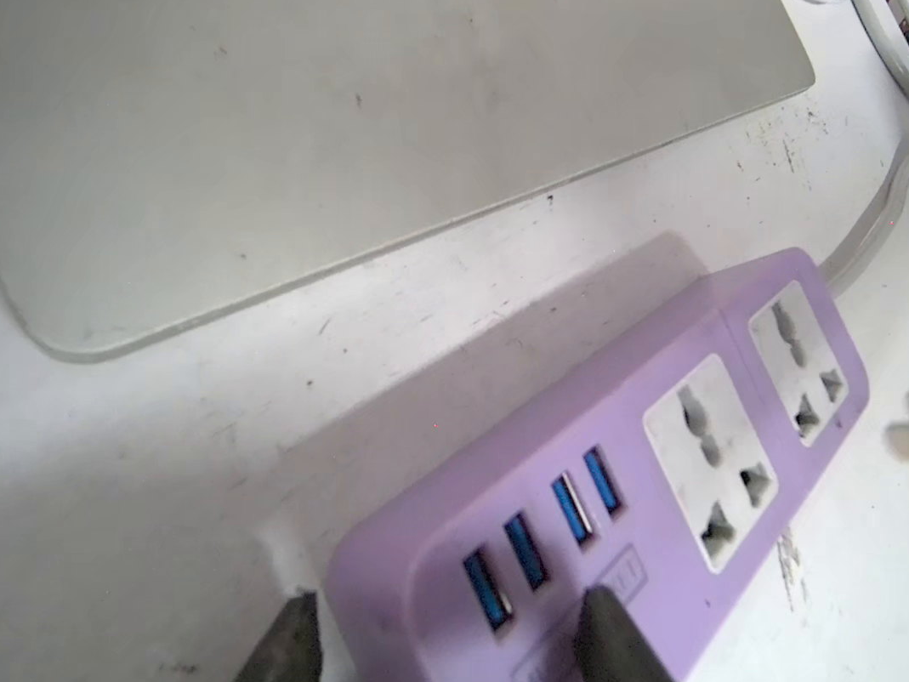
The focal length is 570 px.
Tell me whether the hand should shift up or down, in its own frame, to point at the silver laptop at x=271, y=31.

up

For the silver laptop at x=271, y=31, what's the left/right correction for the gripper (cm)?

left 3.4 cm

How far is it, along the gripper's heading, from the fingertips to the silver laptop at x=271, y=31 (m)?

approximately 0.064 m

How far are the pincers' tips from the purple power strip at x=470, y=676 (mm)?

approximately 12 mm

